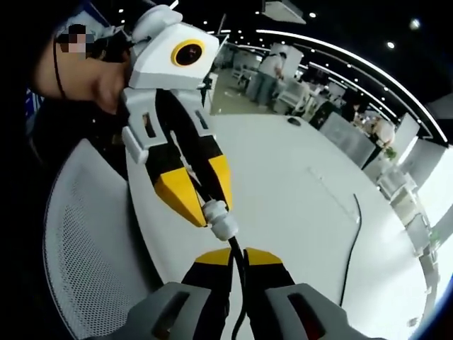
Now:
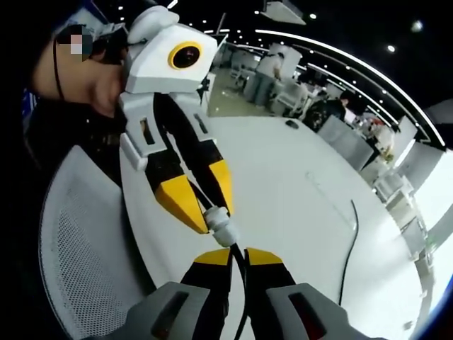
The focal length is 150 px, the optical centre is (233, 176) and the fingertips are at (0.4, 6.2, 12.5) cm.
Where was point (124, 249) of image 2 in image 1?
[131, 243]
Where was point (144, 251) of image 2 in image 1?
[148, 244]
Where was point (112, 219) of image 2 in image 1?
[118, 213]
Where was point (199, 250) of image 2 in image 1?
[200, 248]
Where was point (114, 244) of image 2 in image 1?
[119, 236]
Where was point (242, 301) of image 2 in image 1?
[240, 300]
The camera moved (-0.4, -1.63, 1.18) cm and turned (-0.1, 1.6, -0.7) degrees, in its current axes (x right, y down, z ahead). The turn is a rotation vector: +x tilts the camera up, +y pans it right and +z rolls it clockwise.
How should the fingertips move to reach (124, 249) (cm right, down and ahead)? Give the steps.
Same point in image 1: (131, 243)
Lens distortion: too large to triangulate
Depth ≈ 20.4 cm
Right of the camera ≈ -20.7 cm
Down from the camera ≈ 14.0 cm
From the fingertips = (right, down, depth) − fingertips = (-20.7, 14.0, 20.4) − (0.4, 6.2, 12.5) = (-21.1, 7.8, 7.9) cm
Between the fingers? no
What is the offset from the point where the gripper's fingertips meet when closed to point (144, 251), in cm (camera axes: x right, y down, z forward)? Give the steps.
Same point in image 1: (148, 244)
Lens distortion: too large to triangulate
Depth ≈ 21.6 cm
Right of the camera ≈ -16.6 cm
Down from the camera ≈ 14.1 cm
From the fingertips = (right, down, depth) − fingertips = (-16.6, 14.1, 21.6) − (0.4, 6.2, 12.5) = (-17.0, 7.9, 9.1) cm
Between the fingers? no
